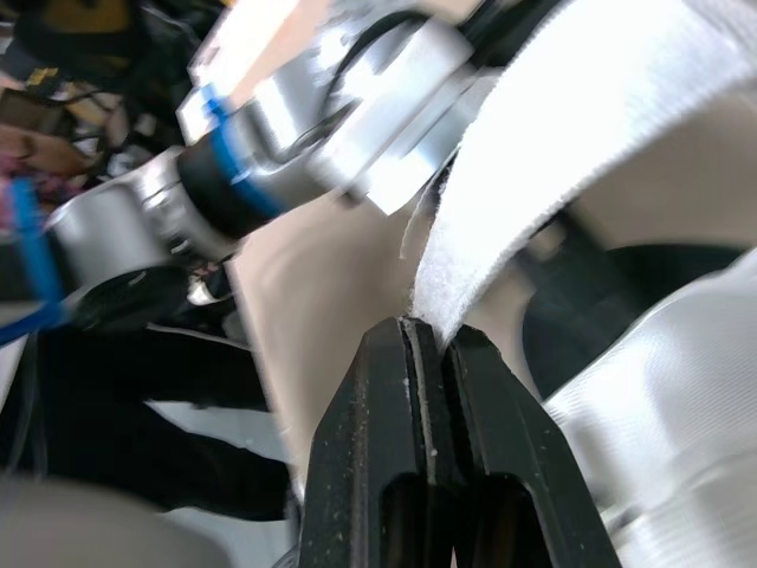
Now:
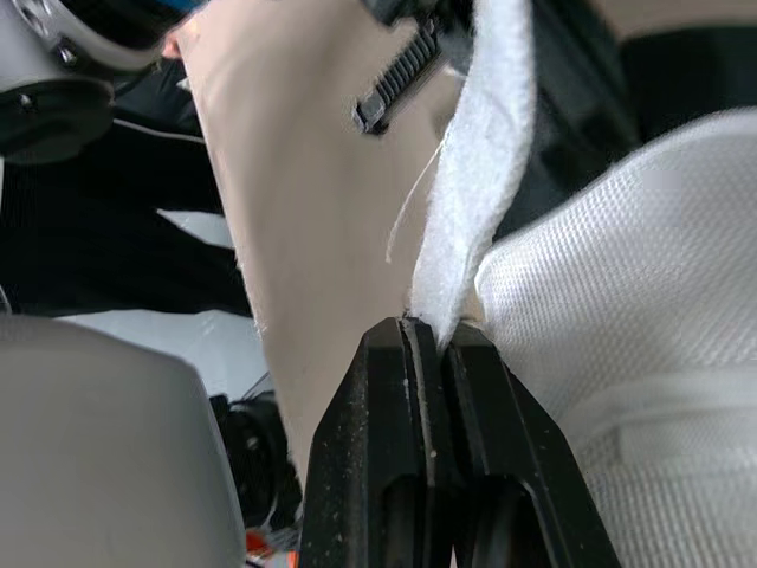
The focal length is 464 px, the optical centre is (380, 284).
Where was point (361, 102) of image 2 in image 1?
hidden
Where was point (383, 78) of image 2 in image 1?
hidden
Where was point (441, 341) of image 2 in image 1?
on the gripper
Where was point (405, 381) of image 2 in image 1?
on the gripper
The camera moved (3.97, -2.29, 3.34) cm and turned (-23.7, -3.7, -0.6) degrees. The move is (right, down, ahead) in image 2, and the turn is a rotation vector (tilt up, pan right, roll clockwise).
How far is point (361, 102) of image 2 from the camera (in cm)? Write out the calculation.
Same point in image 1: hidden, so can't triangulate
Depth ~ 15.3 cm
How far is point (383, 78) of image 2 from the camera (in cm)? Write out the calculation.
Same point in image 1: hidden, so can't triangulate
Depth ~ 14.4 cm
